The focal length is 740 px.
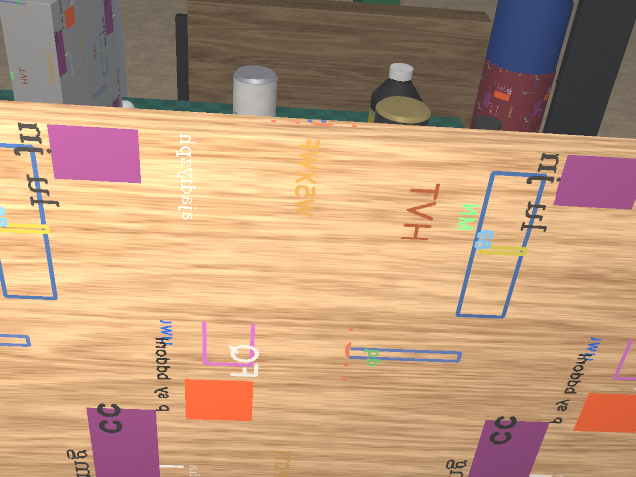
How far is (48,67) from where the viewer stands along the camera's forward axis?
0.801m

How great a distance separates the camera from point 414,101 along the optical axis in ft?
2.872

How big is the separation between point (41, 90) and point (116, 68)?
0.161m

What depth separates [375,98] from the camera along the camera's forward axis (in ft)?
3.048

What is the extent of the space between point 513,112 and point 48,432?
690mm

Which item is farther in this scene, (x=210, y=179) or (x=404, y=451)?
(x=404, y=451)

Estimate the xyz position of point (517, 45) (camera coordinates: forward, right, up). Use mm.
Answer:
(875, 236, 229)

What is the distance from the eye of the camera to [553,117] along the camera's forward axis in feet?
6.840

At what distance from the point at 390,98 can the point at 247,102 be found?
169 mm

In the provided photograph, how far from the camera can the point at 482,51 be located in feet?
7.209

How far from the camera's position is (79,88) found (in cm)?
86.2

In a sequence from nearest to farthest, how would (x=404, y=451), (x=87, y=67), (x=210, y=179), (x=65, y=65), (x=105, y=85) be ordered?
(x=210, y=179), (x=404, y=451), (x=65, y=65), (x=87, y=67), (x=105, y=85)

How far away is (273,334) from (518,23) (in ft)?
2.036

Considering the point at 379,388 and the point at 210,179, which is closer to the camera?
the point at 210,179

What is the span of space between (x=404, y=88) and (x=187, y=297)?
61.3 centimetres

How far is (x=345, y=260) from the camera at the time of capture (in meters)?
0.358

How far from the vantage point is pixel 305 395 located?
1.349 feet

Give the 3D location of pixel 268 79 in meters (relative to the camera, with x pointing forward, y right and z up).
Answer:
(0.867, -0.058, 0.187)

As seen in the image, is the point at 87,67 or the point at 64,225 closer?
the point at 64,225

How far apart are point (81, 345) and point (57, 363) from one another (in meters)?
0.020

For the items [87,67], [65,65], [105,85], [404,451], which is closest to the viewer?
[404,451]

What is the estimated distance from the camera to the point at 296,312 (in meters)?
0.376

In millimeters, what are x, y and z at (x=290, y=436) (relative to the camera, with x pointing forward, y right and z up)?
(431, -16, -116)
